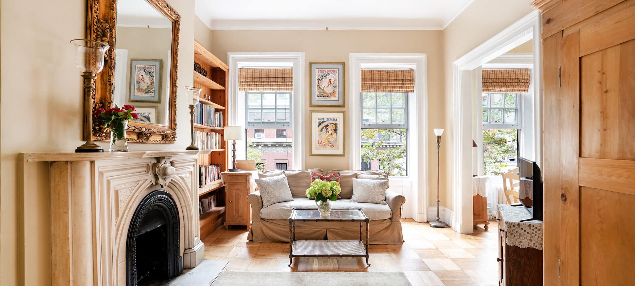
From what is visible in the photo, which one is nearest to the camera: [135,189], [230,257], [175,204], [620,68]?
[620,68]

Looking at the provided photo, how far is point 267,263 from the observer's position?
9.91 feet

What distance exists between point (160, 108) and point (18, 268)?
145cm

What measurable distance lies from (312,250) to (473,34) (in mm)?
3350

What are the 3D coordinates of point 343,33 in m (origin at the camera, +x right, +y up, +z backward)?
(0.42, 1.77, -4.68)

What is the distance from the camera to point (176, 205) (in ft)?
8.77

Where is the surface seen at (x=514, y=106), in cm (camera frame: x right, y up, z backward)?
(361, 67, -530)

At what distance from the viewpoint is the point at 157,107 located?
98.3 inches

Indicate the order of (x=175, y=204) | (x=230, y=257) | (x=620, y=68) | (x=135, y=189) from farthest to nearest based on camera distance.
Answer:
1. (x=230, y=257)
2. (x=175, y=204)
3. (x=135, y=189)
4. (x=620, y=68)

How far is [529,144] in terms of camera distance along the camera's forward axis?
17.1 ft

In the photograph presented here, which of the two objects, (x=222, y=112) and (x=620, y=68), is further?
(x=222, y=112)

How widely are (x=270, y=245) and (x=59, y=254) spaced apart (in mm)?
2263

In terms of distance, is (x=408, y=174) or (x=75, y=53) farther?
(x=408, y=174)

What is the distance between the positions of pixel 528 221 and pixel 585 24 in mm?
1266

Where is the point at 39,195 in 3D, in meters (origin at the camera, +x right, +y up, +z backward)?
(-1.45, -0.27, -1.51)

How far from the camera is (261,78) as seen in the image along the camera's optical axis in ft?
15.6

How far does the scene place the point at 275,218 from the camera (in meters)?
3.64

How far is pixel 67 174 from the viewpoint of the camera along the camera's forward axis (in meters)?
1.56

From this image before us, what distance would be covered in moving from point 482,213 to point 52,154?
483cm

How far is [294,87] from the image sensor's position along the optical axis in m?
4.66

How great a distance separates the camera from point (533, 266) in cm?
194

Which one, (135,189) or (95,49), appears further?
(135,189)

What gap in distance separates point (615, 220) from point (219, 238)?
3738 mm
